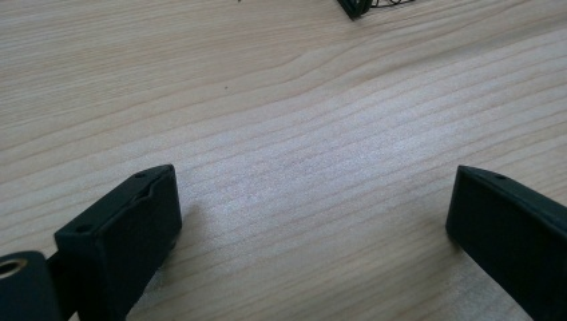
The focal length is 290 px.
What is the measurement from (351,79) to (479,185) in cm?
7.0

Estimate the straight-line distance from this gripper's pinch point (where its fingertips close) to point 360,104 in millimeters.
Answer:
39

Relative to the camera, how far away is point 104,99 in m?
0.122

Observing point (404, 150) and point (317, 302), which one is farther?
point (404, 150)

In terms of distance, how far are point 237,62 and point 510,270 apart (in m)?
0.121

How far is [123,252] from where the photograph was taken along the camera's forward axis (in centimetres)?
6.2

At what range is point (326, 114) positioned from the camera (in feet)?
0.390

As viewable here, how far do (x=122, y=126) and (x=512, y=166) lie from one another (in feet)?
0.500

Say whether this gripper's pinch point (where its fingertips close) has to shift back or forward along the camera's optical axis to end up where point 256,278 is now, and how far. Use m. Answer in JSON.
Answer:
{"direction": "back", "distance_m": 0.023}

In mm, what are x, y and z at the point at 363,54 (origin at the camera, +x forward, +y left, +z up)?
(134, -37, 49)

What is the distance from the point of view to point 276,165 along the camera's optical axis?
4.27 inches

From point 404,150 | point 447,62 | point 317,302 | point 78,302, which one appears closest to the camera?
point 78,302

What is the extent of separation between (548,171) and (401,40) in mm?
81

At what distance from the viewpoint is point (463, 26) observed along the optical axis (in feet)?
0.468

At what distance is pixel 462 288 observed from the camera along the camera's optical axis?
0.294ft

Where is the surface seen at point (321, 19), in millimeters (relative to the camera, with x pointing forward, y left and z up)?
(144, -19, 71)

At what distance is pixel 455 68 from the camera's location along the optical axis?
0.130 meters

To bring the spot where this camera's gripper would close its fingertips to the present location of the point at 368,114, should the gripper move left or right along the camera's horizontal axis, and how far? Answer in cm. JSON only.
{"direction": "right", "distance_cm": 2.5}

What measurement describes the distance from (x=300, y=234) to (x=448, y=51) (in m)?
0.111

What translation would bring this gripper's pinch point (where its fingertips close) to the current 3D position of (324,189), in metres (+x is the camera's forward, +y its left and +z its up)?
(-0.009, -0.005, -0.003)

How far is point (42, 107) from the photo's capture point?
0.120 meters

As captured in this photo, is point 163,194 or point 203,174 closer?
point 163,194

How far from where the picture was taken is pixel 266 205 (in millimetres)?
102

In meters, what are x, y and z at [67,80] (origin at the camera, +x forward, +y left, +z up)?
(0.127, 0.095, 0.035)

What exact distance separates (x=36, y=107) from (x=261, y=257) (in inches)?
4.45

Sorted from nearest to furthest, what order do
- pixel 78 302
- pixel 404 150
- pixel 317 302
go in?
pixel 78 302, pixel 317 302, pixel 404 150

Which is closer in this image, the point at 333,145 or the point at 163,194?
the point at 163,194
